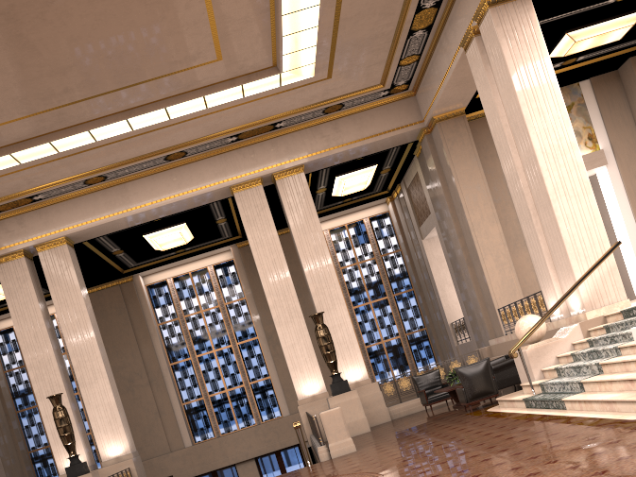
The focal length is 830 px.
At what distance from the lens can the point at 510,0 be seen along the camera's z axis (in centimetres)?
1411

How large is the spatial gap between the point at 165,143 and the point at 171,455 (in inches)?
422

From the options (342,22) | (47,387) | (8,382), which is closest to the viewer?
(342,22)

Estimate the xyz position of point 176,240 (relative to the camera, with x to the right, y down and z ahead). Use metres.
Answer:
(-3.92, 0.07, 23.30)

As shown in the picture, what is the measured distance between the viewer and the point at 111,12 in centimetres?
1302

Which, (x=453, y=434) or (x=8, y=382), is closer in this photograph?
(x=453, y=434)

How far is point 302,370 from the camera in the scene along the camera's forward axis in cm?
1924

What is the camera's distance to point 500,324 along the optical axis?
18.9m

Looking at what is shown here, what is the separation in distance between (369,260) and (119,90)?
13.2 metres

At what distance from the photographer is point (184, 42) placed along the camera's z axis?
14691 mm

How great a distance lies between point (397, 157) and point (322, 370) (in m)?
7.17

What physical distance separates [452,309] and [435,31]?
954 cm

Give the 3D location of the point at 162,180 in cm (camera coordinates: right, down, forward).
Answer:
(-362, -131, 1978)

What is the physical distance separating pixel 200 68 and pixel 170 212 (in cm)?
533

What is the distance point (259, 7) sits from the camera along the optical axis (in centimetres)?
1437

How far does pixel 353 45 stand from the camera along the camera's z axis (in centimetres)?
1686

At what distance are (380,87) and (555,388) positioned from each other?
9776mm

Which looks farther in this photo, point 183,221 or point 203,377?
point 203,377

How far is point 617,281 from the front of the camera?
524 inches

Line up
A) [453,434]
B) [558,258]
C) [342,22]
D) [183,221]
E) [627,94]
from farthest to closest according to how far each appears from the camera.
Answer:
[183,221] > [627,94] > [342,22] > [558,258] > [453,434]

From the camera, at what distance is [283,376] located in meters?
25.8

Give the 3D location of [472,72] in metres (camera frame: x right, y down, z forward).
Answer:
(2.78, -2.93, 15.64)

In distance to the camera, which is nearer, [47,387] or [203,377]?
[47,387]
